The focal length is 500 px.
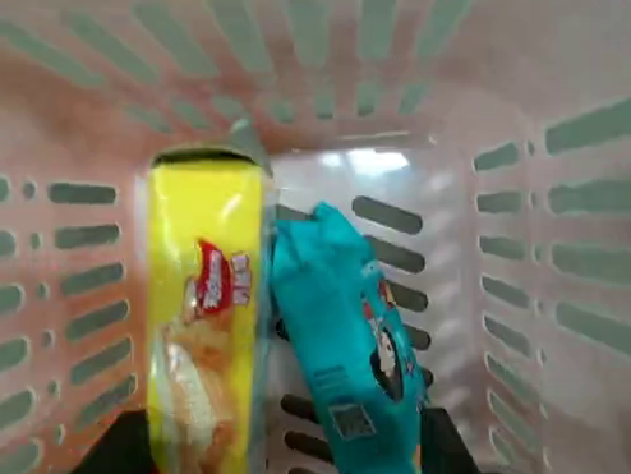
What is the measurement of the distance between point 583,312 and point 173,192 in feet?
0.38

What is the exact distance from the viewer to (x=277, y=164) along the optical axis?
9.08 inches

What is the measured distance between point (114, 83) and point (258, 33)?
0.171 ft

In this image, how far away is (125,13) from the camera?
10.5cm

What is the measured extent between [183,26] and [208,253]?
0.06 m

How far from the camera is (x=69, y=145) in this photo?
6.96 inches

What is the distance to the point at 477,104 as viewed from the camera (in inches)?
6.79

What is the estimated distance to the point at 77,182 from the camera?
189 millimetres

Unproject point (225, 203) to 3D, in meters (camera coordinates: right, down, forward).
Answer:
(-0.025, -0.009, 0.139)

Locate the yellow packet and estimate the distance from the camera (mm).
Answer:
(207, 355), 139 mm

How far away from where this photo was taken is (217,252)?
0.14m

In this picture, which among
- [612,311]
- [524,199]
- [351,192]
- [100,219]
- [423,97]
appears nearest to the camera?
[612,311]

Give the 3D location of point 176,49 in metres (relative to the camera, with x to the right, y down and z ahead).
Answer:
(-0.035, -0.048, 0.126)

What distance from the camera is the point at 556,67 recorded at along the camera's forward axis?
123 mm

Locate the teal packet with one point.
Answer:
[351, 355]

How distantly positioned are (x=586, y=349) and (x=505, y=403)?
0.07 metres

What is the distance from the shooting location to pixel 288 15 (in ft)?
0.37

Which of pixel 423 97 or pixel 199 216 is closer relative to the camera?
pixel 199 216

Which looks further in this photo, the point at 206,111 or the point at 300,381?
the point at 300,381
